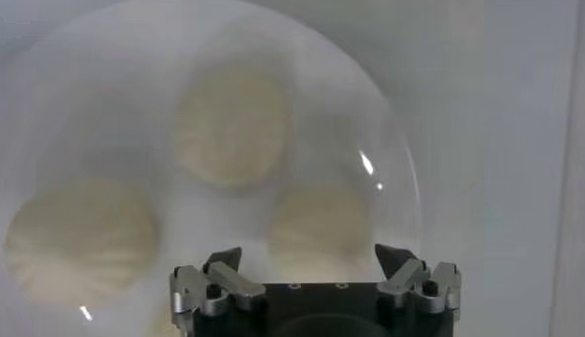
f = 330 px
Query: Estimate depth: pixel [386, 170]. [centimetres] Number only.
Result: 25.4
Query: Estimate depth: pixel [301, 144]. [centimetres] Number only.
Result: 25.2
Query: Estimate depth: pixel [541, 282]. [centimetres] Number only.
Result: 31.9
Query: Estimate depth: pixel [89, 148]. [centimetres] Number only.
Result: 21.8
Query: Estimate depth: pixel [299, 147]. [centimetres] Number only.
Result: 25.2
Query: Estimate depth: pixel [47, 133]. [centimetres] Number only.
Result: 20.7
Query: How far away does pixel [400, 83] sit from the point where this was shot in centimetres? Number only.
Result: 27.7
